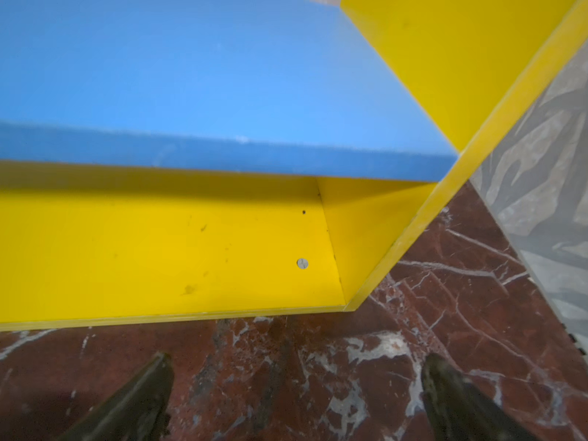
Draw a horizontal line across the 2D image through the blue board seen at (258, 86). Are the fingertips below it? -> Yes.
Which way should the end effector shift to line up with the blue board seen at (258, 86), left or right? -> It's left for the blue board.
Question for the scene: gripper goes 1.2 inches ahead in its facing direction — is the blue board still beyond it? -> yes
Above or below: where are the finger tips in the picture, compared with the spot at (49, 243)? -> The finger tips appear below the spot at (49, 243) in the picture.
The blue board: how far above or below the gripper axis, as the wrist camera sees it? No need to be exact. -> You need 3 inches up.
